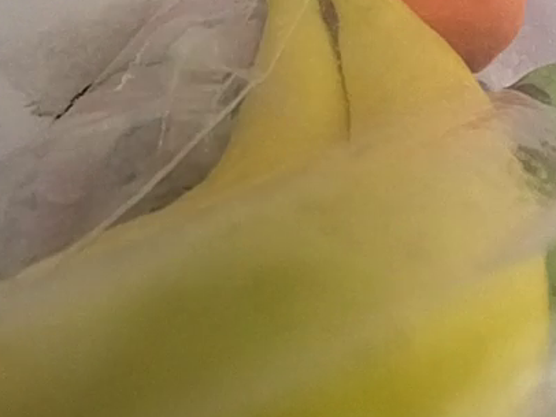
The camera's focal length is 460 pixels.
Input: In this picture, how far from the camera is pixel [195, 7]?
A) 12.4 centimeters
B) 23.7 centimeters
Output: A
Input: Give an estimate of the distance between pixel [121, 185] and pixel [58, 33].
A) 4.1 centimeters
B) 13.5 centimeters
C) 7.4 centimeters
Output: A
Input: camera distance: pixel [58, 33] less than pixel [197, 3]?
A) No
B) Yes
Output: B
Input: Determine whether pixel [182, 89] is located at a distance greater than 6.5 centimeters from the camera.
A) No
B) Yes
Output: B
